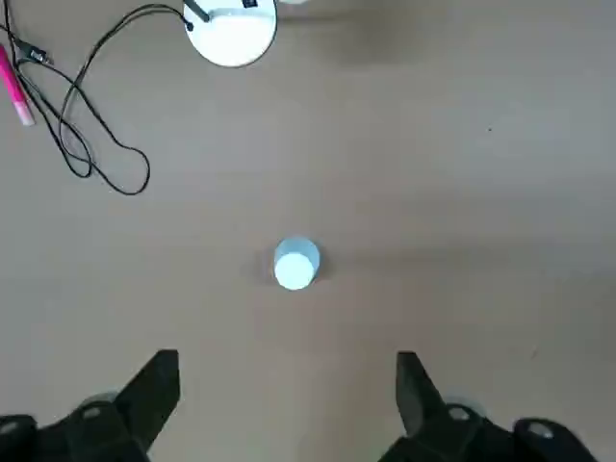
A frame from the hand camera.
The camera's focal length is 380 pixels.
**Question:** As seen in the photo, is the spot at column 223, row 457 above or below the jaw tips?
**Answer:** below

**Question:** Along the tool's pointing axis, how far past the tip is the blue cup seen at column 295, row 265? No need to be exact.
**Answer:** 39 cm

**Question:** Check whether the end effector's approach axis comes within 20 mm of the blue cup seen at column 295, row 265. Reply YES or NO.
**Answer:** NO

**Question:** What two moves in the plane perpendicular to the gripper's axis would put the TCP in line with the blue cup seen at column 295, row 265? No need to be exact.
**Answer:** left: 2 cm / down: 4 cm

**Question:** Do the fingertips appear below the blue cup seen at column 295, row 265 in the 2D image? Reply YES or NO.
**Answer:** YES

